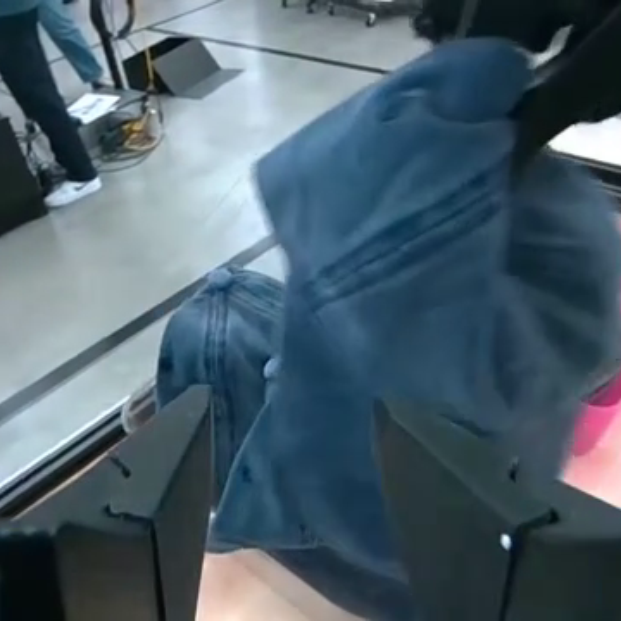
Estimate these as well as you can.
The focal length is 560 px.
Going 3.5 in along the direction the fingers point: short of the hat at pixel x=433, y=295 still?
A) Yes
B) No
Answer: B
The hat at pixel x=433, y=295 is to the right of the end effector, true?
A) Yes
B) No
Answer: A
